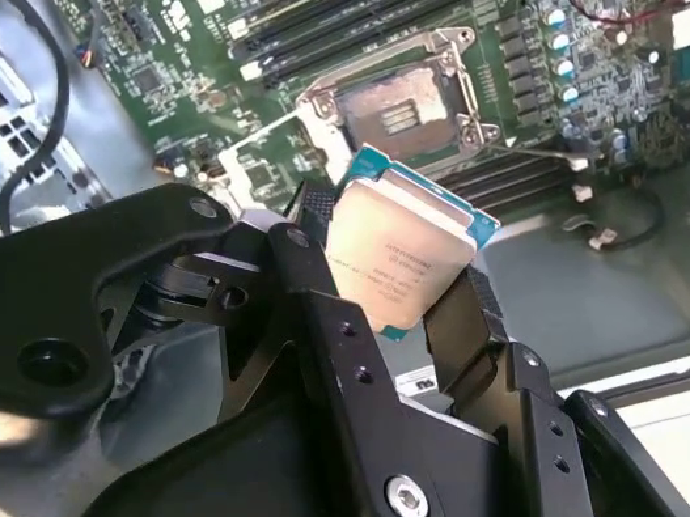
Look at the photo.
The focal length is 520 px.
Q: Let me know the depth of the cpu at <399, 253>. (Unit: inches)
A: around 5.7 in
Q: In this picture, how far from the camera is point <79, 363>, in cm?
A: around 6.4 cm
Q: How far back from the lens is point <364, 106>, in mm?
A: around 290 mm
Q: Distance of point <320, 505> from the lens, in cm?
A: around 6.5 cm
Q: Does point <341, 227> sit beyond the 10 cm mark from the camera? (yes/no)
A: yes
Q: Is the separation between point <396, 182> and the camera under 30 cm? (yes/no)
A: yes
